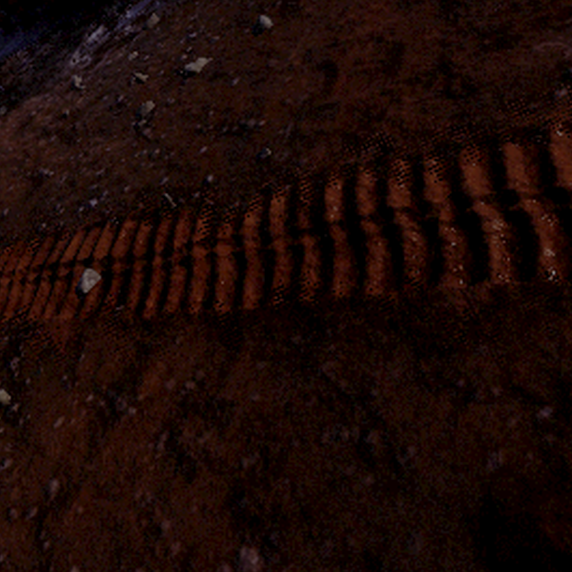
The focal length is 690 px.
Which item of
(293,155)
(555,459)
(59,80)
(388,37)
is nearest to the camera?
(555,459)

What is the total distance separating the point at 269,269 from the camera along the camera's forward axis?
3.05m

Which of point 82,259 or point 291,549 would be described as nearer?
point 291,549

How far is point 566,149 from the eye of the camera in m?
2.64

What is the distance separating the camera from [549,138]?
267 cm

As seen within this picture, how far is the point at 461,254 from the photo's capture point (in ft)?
8.45

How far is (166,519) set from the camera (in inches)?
102

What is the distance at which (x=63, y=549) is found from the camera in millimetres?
2716

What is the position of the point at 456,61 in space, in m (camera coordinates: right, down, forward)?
(0.81, -1.12, 3.54)

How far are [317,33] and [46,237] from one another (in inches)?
87.7

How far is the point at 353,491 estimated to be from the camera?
2.32 m

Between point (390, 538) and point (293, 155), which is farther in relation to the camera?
point (293, 155)

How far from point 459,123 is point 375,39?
1.12 m

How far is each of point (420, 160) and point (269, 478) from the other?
1389 mm

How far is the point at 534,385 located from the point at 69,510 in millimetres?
1797

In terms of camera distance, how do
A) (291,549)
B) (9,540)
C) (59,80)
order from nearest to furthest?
(291,549) → (9,540) → (59,80)

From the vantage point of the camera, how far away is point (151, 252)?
359 centimetres

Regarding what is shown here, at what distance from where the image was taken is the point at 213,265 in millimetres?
3269

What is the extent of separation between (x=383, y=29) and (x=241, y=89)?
959mm

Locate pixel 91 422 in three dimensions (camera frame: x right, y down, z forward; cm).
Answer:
(-89, 61, 308)

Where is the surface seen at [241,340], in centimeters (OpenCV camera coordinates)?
(-21, 22, 302)

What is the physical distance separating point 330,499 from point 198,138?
2658 mm

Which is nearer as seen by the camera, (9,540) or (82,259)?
(9,540)
